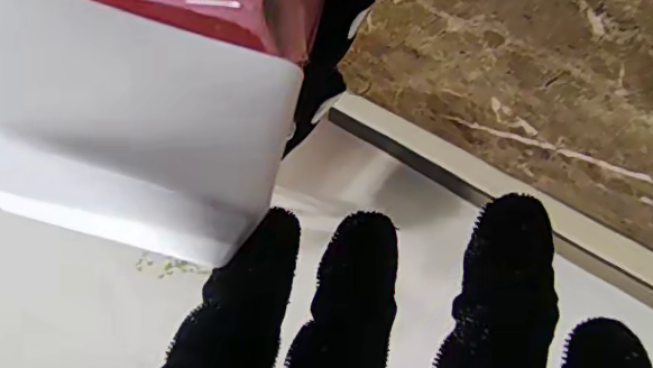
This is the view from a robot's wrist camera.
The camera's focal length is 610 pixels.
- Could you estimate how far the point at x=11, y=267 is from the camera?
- About 67.4 cm
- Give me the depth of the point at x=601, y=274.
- About 59.4 cm
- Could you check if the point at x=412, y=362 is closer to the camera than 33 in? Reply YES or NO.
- YES
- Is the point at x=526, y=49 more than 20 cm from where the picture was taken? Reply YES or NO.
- YES
